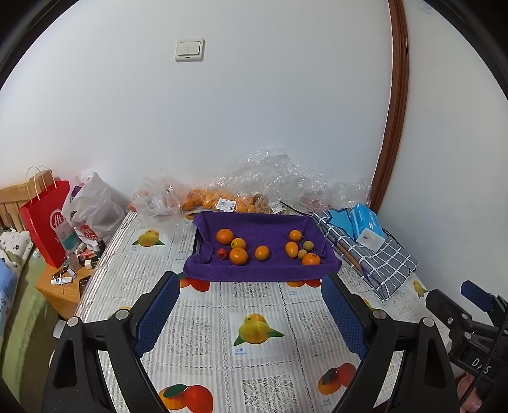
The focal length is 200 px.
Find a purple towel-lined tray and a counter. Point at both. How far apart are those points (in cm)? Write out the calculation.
Purple towel-lined tray: pixel (260, 276), depth ~ 39.1 cm
Counter: pixel (254, 305), depth ~ 34.8 cm
Offset in the image plane ~ 4.8 cm
Depth offset = 39.1 - 34.8 = 4.3 cm
Total distance = sqrt(offset in the image plane**2 + depth offset**2) = sqrt(4.8**2 + 4.3**2) = 6.4 cm
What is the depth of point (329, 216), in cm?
56.9
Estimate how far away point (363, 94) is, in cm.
53.8
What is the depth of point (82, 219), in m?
0.477
